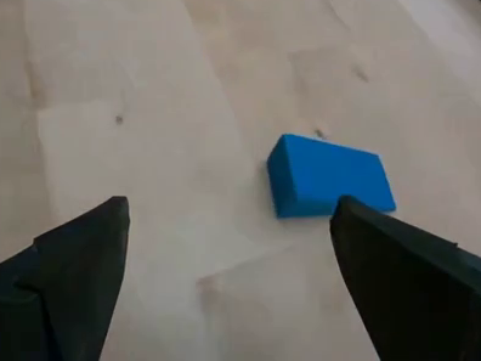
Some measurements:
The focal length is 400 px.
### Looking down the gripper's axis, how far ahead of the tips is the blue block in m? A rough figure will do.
Roughly 0.06 m.

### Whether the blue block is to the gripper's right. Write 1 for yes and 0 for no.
1

